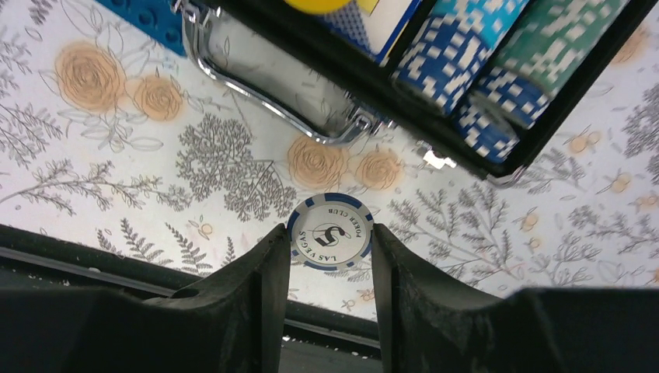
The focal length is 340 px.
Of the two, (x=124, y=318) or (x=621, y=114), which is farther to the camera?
(x=621, y=114)

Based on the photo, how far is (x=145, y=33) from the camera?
188 millimetres

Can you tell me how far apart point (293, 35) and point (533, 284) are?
0.251 m

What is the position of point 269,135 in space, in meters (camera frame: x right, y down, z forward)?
(-0.041, -0.035, 0.218)

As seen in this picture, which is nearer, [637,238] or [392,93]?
[392,93]

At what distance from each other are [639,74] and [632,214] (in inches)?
4.00

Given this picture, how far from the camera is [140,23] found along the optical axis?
18.4 centimetres

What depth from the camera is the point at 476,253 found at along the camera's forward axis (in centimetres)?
25.1

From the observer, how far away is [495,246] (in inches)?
9.83

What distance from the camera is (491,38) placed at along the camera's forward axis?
0.164 metres

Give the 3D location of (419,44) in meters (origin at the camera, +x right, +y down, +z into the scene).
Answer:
(0.044, -0.074, 0.171)

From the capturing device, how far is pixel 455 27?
162mm

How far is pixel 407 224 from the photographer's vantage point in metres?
0.241

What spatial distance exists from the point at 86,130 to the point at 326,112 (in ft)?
0.500

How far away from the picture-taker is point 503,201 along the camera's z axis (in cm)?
23.9

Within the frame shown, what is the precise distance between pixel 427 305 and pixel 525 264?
235 millimetres

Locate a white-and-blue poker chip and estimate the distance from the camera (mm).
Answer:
(330, 231), 149 mm

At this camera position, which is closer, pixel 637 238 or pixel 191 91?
pixel 191 91
